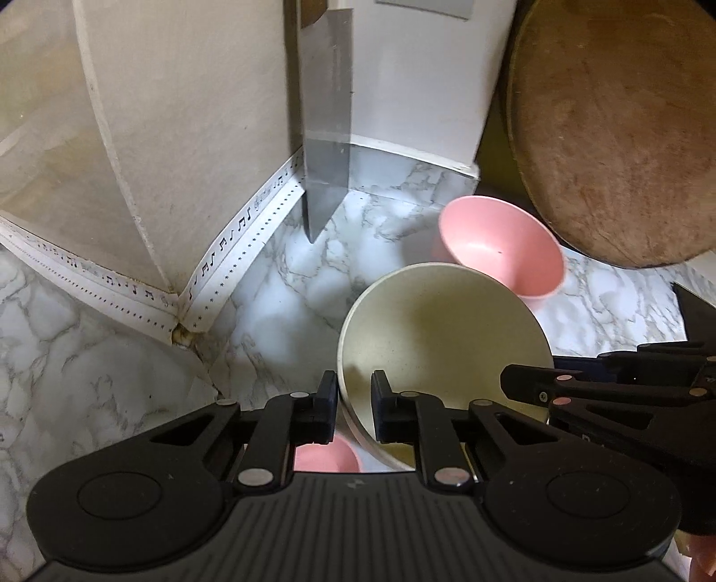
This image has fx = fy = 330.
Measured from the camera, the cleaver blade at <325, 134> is 248 mm away.
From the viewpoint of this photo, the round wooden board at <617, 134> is 207 mm away.
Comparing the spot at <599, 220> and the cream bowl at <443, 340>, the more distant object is the spot at <599, 220>.
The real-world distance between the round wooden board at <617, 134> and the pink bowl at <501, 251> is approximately 171 mm.
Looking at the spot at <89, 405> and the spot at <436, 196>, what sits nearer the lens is the spot at <89, 405>.
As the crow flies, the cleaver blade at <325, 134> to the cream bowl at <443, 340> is 183 mm.
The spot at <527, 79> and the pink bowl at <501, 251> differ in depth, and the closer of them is the spot at <527, 79>.
